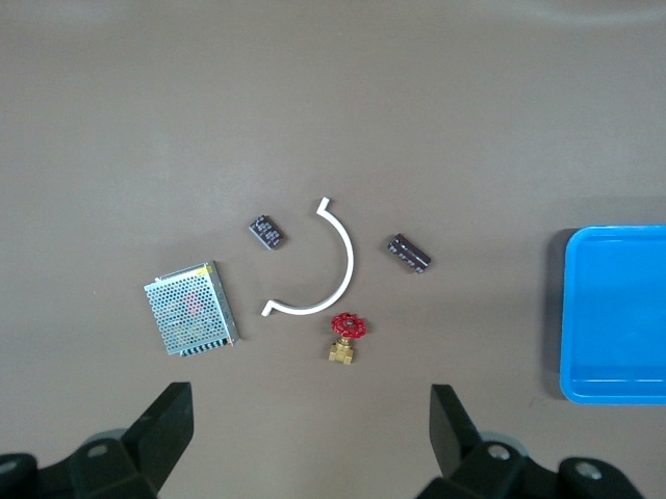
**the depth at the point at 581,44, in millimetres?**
570 millimetres.

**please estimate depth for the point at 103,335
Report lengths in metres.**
0.641 metres.

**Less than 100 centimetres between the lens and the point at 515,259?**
Yes.

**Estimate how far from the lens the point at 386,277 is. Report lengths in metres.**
0.615 metres.

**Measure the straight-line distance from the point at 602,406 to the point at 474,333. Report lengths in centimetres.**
23.5 centimetres.

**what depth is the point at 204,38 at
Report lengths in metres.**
0.587 metres.

